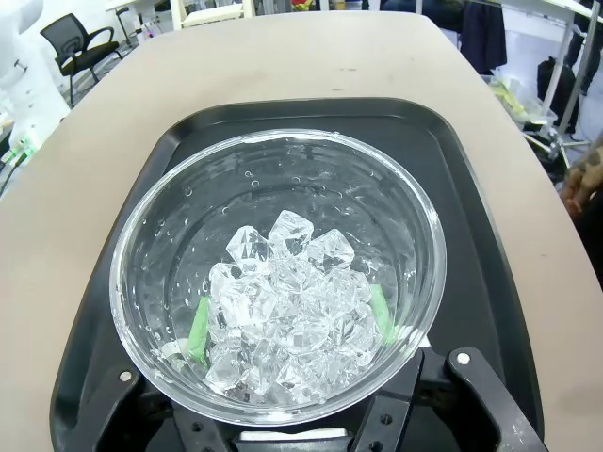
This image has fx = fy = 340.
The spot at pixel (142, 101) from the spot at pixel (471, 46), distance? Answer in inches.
Around 91.6 in, point to point.
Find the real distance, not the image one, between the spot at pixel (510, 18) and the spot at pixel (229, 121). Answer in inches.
Close to 134.8 in.
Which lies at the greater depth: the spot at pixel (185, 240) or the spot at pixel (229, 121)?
I think the spot at pixel (229, 121).
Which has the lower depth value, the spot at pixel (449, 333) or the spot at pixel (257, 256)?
The nearer one is the spot at pixel (257, 256).
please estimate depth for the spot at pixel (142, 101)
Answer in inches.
It's 15.7 in away.
